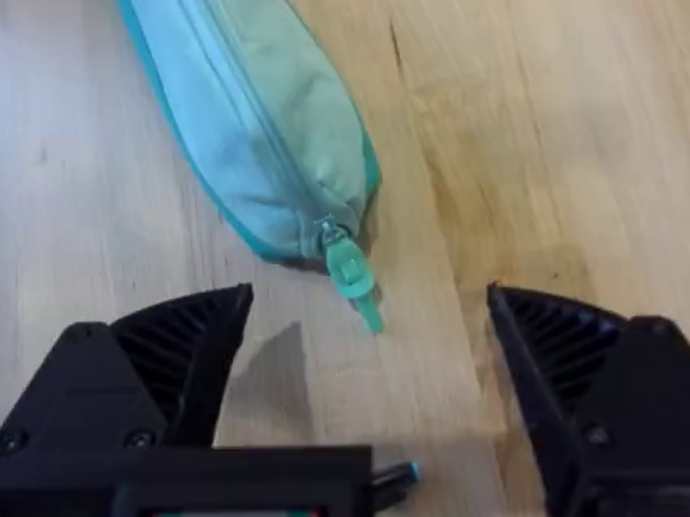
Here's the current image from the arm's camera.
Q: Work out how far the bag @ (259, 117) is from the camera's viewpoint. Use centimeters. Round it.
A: about 20 centimeters
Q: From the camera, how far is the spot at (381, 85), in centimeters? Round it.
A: about 30 centimeters
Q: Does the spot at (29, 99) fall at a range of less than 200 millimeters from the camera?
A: no
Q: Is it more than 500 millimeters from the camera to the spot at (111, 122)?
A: no
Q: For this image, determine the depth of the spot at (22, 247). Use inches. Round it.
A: about 12 inches
